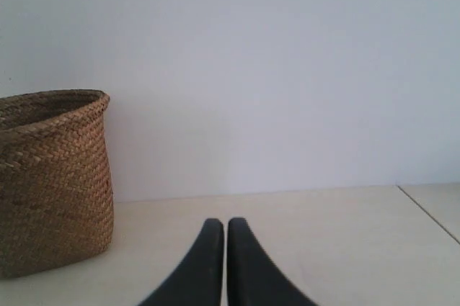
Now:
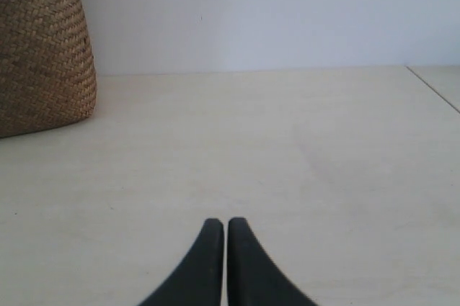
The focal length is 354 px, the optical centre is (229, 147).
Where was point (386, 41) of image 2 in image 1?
[374, 164]
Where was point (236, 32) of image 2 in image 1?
[239, 162]
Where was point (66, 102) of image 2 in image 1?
[87, 240]
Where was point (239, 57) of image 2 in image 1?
[243, 182]
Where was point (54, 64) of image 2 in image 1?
[80, 208]
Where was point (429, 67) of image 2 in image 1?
[418, 185]
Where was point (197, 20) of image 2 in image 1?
[204, 154]
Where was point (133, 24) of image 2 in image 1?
[148, 160]
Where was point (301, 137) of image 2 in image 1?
[305, 266]
